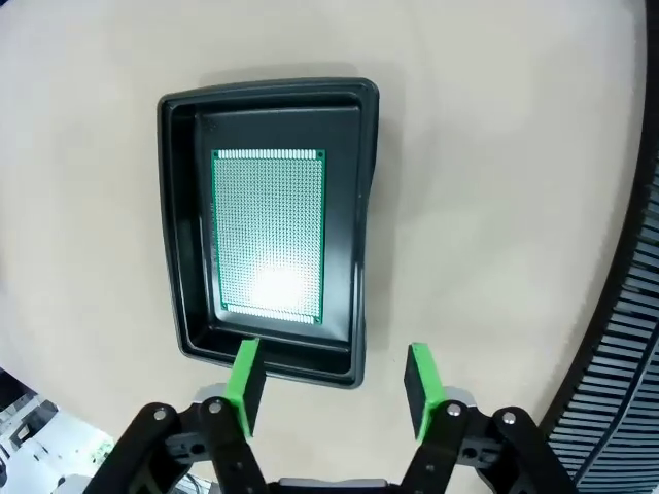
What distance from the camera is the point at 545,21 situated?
161 mm

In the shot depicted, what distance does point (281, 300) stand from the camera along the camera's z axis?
0.855 ft

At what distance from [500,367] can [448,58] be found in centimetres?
20.8

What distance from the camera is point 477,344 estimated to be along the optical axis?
235 millimetres

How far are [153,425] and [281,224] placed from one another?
0.168 m

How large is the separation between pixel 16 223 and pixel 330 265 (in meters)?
0.389

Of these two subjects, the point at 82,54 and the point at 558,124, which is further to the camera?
the point at 82,54

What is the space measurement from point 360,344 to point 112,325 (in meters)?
0.258

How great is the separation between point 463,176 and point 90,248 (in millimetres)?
324

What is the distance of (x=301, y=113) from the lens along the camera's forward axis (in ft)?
0.710

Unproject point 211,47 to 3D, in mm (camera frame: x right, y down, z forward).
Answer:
(-81, -143, 216)

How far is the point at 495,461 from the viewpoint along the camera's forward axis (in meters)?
0.090

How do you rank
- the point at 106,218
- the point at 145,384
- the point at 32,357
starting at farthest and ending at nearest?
the point at 32,357
the point at 145,384
the point at 106,218

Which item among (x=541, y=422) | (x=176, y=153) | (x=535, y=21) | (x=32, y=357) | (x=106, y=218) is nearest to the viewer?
(x=535, y=21)

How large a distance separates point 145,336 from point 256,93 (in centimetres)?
24.4

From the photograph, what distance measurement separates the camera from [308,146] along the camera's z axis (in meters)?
0.221

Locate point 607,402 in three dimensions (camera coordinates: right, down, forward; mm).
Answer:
(202, 107, 200)

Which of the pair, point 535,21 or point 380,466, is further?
point 380,466

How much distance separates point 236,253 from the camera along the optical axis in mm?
257

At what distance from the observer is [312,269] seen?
247 millimetres

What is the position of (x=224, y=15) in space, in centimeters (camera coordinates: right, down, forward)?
(-7.2, -16.4, 20.7)

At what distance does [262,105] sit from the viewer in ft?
0.710

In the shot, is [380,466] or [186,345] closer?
[186,345]
